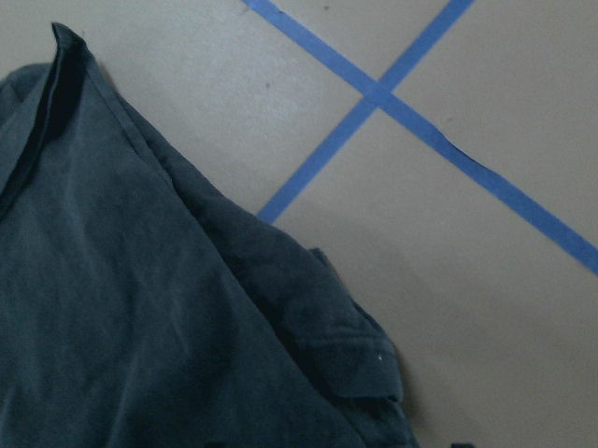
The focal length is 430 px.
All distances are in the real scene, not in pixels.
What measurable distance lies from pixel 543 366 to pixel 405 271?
0.239ft

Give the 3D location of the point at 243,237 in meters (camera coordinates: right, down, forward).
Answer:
(-0.027, 0.007, 0.207)

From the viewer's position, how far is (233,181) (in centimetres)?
23.8

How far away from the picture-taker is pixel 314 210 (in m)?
0.226

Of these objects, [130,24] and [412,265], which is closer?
[412,265]

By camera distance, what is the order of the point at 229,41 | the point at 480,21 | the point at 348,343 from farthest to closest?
the point at 229,41 → the point at 480,21 → the point at 348,343

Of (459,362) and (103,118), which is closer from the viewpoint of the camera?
(459,362)

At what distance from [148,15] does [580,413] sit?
31.4 cm

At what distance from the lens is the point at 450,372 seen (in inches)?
7.87

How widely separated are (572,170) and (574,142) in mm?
14

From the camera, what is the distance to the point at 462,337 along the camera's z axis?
0.661 feet

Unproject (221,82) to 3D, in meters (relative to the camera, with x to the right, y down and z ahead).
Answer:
(-0.045, -0.081, 0.249)

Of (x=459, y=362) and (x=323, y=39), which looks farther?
(x=323, y=39)

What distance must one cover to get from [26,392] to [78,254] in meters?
0.084

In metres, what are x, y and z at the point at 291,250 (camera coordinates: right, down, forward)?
(-0.004, 0.013, 0.200)

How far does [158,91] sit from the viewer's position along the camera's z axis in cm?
25.8

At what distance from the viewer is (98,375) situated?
0.221m

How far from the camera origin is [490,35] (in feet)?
0.729

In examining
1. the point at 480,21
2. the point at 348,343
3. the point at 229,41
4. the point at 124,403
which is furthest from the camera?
the point at 229,41

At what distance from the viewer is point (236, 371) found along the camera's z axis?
198 mm

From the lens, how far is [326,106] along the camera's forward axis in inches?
9.19

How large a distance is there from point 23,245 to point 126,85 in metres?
0.110

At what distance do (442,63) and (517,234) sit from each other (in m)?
0.095
